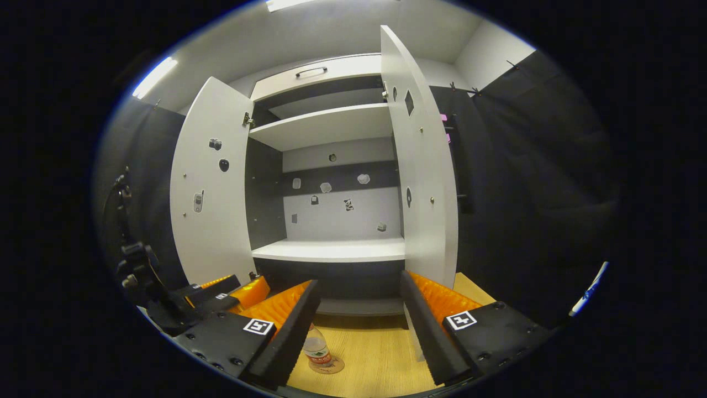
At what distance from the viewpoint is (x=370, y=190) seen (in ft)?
2.608

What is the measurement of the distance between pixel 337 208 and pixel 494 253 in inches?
39.28

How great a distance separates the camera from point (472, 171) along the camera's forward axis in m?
0.857

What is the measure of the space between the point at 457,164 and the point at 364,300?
920 millimetres

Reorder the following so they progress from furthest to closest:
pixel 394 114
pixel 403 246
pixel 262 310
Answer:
1. pixel 403 246
2. pixel 394 114
3. pixel 262 310

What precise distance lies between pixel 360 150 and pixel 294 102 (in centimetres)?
38.8

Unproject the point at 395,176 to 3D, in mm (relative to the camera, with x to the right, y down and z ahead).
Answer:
(184, -137, 773)

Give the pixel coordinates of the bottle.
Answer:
(316, 349)

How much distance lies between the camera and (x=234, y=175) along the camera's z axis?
45.7 cm

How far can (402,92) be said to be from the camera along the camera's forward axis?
25.5cm

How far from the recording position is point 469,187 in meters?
0.862

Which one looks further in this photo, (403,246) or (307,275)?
(307,275)

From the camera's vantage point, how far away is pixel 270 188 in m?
0.692

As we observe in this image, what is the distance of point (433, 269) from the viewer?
20.3 cm

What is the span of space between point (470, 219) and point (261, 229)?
1062mm

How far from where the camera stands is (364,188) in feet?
2.621

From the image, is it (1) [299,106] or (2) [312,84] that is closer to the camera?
(2) [312,84]

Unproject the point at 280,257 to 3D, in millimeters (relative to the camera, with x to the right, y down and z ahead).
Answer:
(-230, 190, 492)
